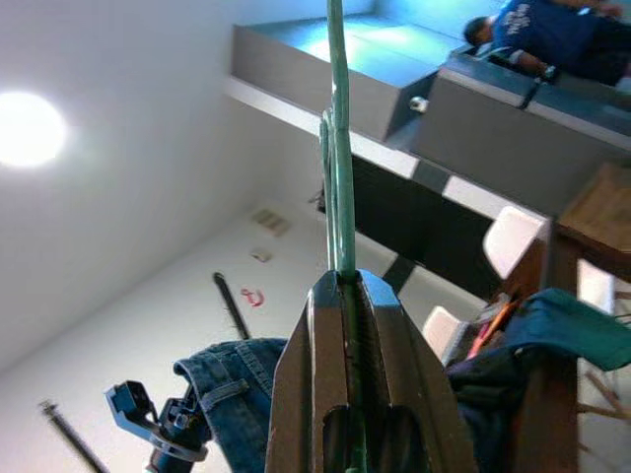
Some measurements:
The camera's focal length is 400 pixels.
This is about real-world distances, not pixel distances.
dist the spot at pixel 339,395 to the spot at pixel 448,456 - 2 cm
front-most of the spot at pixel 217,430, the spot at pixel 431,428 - The spot at pixel 431,428
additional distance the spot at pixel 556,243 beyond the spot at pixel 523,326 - 23 cm
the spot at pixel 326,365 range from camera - 7 cm
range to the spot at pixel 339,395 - 7 cm
